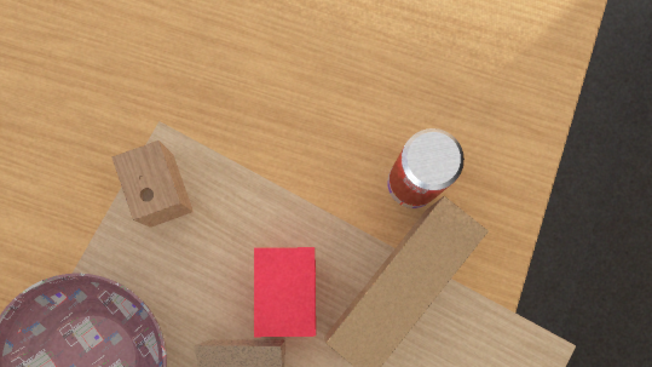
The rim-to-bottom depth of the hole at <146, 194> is 1.0 cm.
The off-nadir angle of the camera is 9 degrees.
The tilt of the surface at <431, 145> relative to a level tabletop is 0 degrees.
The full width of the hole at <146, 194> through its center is 1.3 cm.
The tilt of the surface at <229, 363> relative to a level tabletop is 52 degrees.
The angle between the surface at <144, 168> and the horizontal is 1 degree.
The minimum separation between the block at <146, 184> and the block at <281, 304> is 7.9 cm.
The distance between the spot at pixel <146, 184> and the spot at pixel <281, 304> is 16.7 cm.
